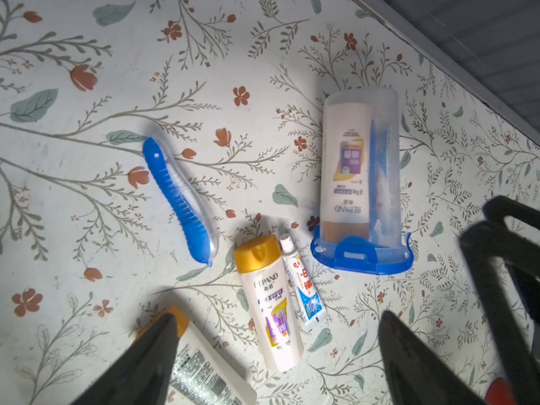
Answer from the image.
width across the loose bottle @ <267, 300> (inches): 1.5
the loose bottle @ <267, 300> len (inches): 4.8
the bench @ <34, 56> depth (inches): 6.5
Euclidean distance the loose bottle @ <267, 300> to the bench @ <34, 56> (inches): 9.5
